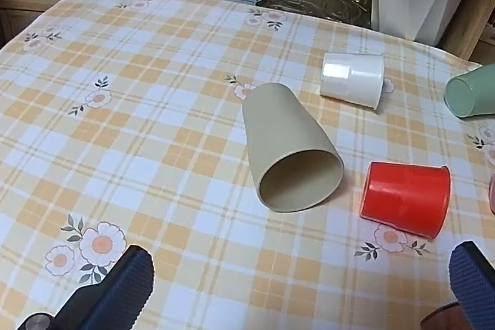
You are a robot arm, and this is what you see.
Input: If you scanned the image starting at its right edge, which would you reach last, the beige cup located at 296,167 or the red cup located at 409,197?
Output: the beige cup
Input: If the red cup located at 409,197 were exchanged with the beige cup located at 296,167, would the red cup located at 409,197 have to travel leftward in the camera's view?
Output: yes
Input: With y measured downward from the top of the image, whose center has the higher y number, the white cup located at 349,76 or the beige cup located at 296,167?
Output: the beige cup
